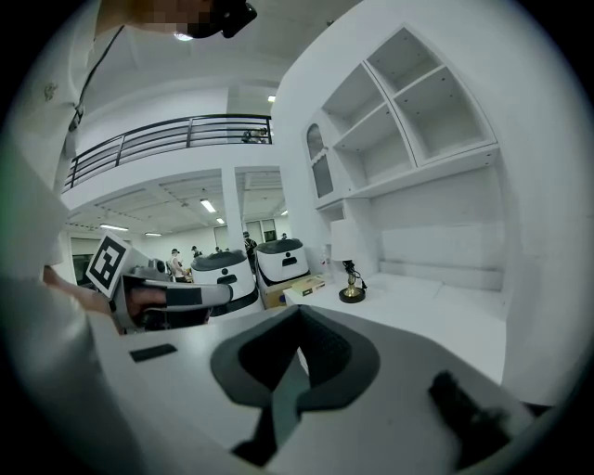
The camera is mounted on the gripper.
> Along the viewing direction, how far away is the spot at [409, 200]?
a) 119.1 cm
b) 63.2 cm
b) 63.2 cm
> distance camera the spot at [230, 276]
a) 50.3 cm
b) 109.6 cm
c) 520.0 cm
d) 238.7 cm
b) 109.6 cm
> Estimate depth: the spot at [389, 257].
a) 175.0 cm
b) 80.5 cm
b) 80.5 cm
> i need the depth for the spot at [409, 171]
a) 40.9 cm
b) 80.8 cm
a) 40.9 cm
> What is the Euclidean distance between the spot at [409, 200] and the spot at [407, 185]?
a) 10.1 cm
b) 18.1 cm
a) 10.1 cm
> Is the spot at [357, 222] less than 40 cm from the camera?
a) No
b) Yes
a) No
